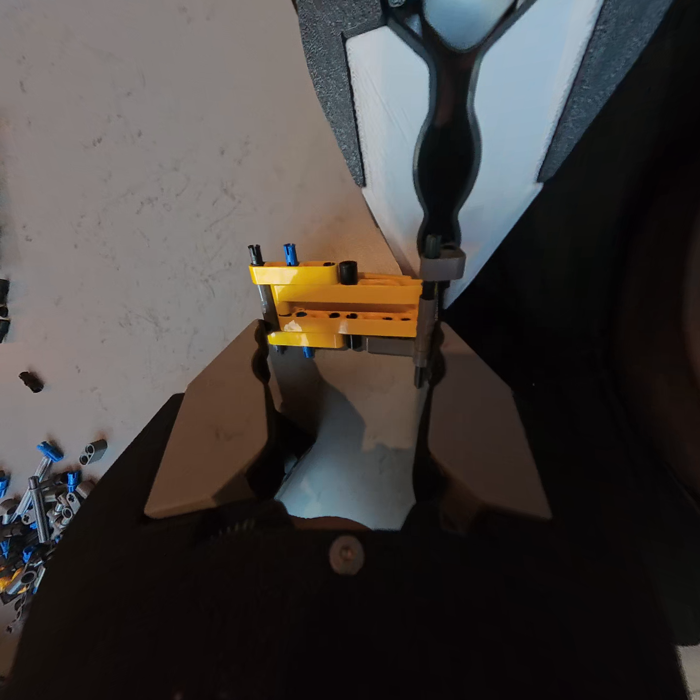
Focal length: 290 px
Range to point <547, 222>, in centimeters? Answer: 21 cm.
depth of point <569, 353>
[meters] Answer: Estimated at 0.22 m.
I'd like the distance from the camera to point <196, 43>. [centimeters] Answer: It's 16 cm away.
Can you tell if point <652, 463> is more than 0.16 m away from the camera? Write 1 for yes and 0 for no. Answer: 1
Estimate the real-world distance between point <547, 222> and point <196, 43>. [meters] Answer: ~0.24 m
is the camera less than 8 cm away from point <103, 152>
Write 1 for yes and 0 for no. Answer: 0
